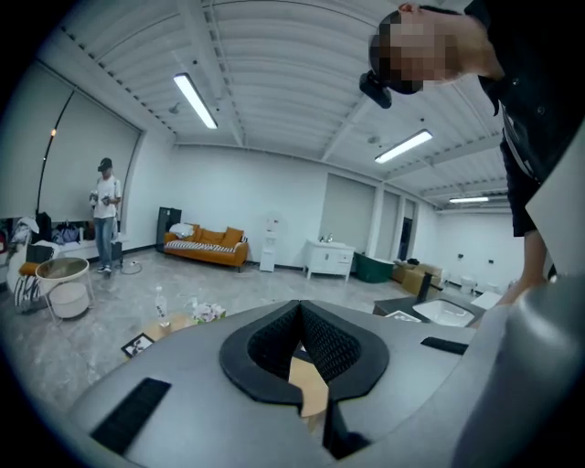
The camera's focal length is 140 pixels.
Q: please estimate depth for point (x=233, y=161)
A: Relative to the camera, point (x=233, y=161) sits at a depth of 2.86 metres.
Q: please estimate depth for point (x=384, y=225)
A: Relative to the camera, point (x=384, y=225) sits at a depth of 3.66 metres.
Q: please estimate depth for point (x=201, y=288)
A: Relative to the camera, point (x=201, y=288) sits at a depth of 1.64 metres.
Q: please estimate depth for point (x=276, y=111)
A: Relative to the camera, point (x=276, y=111) sits at a depth of 1.80 metres.
Q: please estimate depth for point (x=290, y=179)
A: Relative to the camera, point (x=290, y=179) sits at a depth of 3.10 metres.
Q: please estimate depth for point (x=354, y=293)
A: Relative to the camera, point (x=354, y=293) sits at a depth of 2.35 metres.
Q: what is distance of point (x=309, y=124) to the camera
A: Point (x=309, y=124) lies at roughly 2.07 metres from the camera.
Q: Measure how far point (x=309, y=124) and point (x=233, y=161) are from each other.
A: From point (x=309, y=124) to point (x=233, y=161) it is 1.90 metres.
